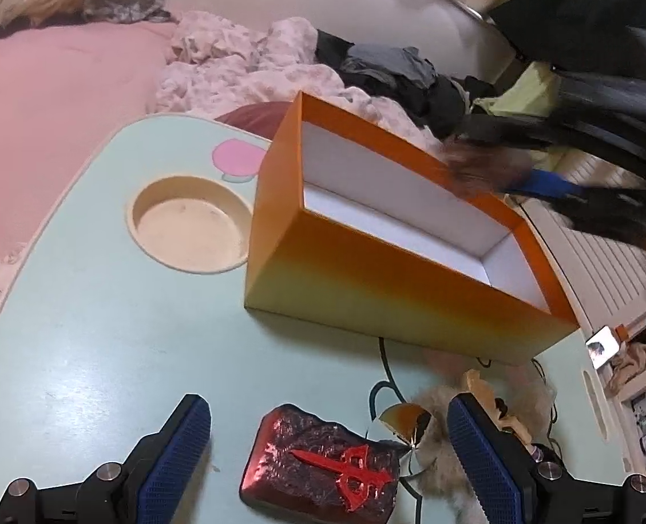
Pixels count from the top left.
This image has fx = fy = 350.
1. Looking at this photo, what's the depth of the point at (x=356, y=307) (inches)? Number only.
7
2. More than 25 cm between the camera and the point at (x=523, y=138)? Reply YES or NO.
NO
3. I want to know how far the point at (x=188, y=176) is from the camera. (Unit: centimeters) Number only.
21
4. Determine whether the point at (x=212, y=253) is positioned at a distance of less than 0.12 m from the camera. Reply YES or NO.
NO
